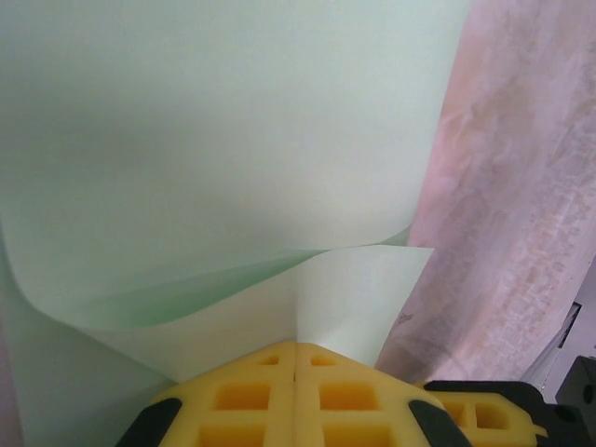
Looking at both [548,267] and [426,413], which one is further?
[548,267]

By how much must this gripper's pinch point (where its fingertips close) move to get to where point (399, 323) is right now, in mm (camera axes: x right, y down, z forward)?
(38, 1, 38)

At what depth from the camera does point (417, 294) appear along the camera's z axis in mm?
133

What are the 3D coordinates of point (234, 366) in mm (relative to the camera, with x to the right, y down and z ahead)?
(-12, 29, 77)

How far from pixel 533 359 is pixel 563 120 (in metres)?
0.361

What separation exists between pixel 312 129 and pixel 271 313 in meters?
0.041

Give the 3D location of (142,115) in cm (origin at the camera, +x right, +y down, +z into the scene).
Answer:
(-2.0, -1.5, 5.0)

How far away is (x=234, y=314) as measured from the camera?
0.247 ft

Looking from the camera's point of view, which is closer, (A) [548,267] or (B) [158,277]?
(B) [158,277]

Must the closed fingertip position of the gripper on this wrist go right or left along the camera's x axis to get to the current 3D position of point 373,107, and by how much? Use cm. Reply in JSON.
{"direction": "right", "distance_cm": 1.7}

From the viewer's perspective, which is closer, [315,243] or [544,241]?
[315,243]

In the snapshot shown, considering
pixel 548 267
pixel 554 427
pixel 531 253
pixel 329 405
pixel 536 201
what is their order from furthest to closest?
pixel 548 267, pixel 531 253, pixel 536 201, pixel 554 427, pixel 329 405

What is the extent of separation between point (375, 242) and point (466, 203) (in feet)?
0.168

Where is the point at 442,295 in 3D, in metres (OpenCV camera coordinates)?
(0.062, 0.028, 0.150)

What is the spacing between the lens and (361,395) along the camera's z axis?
72 millimetres

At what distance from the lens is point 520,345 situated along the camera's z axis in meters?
0.325

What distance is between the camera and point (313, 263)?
0.086 metres

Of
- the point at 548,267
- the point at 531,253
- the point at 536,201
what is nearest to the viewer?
the point at 536,201

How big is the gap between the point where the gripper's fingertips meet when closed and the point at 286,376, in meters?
0.022

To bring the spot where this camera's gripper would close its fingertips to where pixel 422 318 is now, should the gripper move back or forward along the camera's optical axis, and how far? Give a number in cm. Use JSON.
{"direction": "forward", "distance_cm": 5.2}

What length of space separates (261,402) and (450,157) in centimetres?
8.7

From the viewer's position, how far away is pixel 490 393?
0.118 m

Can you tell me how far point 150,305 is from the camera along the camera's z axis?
6.2 cm

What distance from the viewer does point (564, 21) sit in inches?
5.09

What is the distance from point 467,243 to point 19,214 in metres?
0.146

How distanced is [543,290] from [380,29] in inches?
12.32

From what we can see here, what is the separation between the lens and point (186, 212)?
0.060 meters
